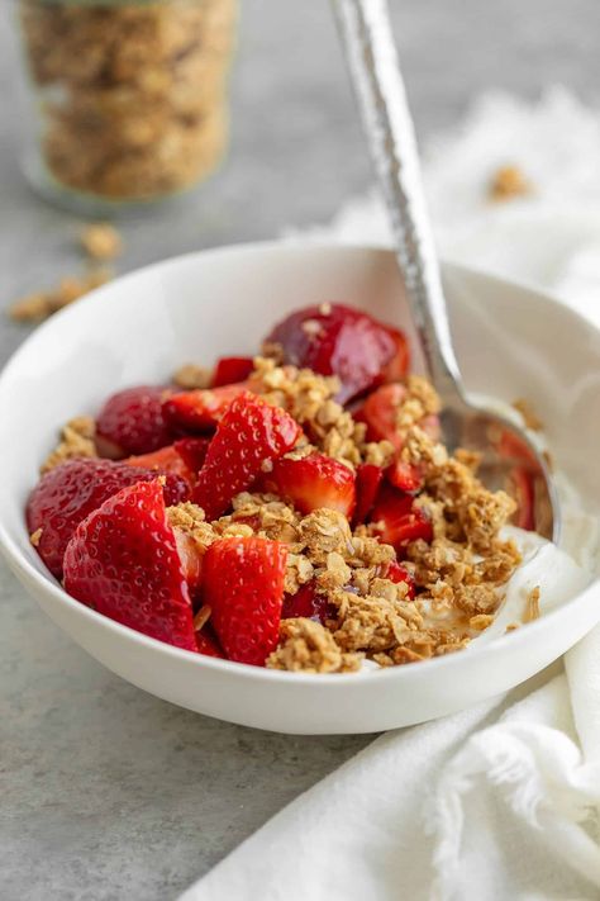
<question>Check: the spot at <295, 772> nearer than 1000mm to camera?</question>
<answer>Yes</answer>
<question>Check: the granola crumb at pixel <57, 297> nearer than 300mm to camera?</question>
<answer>No</answer>
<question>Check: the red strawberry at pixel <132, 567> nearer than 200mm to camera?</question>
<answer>No</answer>
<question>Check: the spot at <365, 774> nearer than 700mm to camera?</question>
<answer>Yes</answer>
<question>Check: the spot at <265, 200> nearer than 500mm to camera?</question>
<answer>No</answer>
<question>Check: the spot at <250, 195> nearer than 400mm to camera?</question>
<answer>No</answer>
